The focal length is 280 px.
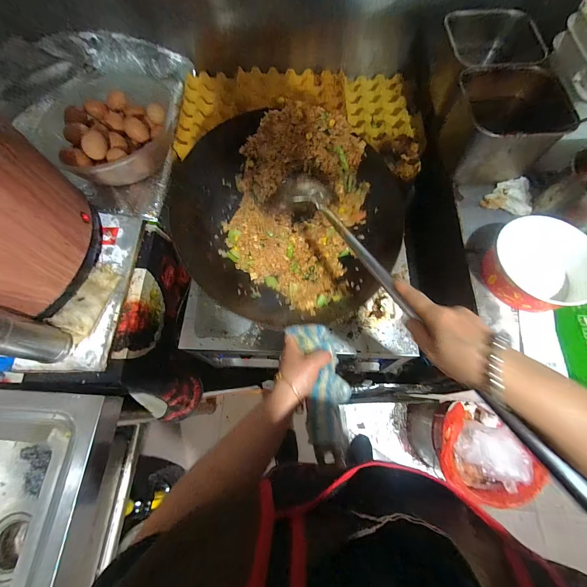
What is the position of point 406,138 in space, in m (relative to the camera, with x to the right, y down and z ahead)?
(0.271, -0.372, 0.680)

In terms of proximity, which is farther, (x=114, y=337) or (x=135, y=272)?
(x=135, y=272)

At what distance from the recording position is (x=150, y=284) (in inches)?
23.68

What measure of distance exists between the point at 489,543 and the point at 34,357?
0.615 metres

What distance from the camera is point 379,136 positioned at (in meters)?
0.696

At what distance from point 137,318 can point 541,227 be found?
0.758 metres

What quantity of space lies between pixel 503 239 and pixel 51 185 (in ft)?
2.674

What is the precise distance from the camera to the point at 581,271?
45.5 centimetres

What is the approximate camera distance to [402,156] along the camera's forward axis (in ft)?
2.279

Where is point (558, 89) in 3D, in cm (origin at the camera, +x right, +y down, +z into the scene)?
(43.6, -33.5, 46.6)

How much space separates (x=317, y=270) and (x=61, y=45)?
0.901 metres

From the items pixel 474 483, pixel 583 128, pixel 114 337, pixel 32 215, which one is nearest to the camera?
pixel 32 215

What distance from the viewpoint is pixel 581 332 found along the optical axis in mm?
451

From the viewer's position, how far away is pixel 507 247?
0.551 metres

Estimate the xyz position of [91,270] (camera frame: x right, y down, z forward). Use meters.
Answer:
(-0.398, -0.046, 0.558)

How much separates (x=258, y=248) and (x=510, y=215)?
0.478 meters

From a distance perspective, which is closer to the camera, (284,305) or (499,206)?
(284,305)

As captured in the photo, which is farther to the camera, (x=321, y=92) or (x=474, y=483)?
(x=474, y=483)

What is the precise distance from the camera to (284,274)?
0.530m

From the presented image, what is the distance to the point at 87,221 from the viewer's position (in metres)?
0.522

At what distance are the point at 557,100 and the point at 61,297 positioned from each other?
910 millimetres

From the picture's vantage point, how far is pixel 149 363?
59.5 centimetres

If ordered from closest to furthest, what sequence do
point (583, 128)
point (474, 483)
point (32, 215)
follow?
point (32, 215)
point (583, 128)
point (474, 483)
